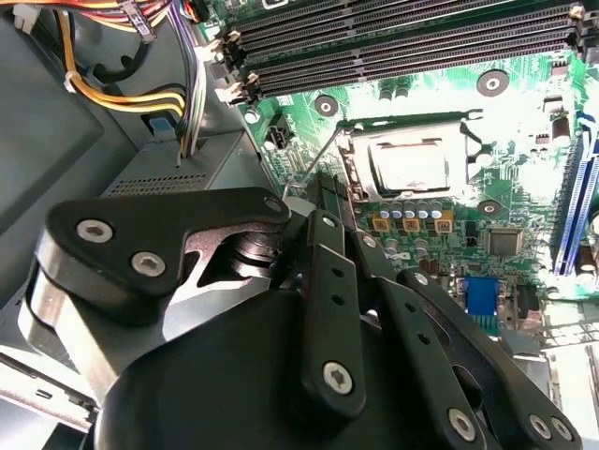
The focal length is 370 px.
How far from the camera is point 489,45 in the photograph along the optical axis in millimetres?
137

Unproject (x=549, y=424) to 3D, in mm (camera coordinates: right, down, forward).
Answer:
(56, 45, 82)

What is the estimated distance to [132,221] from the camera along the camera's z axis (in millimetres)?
83

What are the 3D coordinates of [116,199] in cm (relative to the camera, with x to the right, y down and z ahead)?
(-4.3, -0.5, 8.6)

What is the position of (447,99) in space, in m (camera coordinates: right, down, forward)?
(0.067, -0.055, 0.165)

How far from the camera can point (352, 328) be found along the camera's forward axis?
0.078 metres

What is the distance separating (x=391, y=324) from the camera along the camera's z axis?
0.088 m

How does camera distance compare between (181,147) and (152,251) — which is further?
(181,147)

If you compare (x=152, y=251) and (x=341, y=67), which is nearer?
(x=152, y=251)

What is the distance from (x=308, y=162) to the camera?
0.717 ft

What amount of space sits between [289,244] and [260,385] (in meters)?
0.058

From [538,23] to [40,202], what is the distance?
25.3cm

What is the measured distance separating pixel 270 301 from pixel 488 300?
0.203m

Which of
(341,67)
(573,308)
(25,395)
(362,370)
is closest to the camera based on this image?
(362,370)

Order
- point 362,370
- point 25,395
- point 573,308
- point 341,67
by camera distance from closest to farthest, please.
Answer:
point 362,370
point 341,67
point 25,395
point 573,308

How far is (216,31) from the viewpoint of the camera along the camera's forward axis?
17.3 centimetres

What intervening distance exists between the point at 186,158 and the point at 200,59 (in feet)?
0.242

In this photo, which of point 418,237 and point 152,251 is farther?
point 418,237

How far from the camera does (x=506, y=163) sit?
180 mm

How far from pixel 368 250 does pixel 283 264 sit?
0.030 m

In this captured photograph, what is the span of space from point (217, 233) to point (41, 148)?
6.88 inches

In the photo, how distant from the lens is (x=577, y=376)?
0.214m

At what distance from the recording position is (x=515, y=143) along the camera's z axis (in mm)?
170
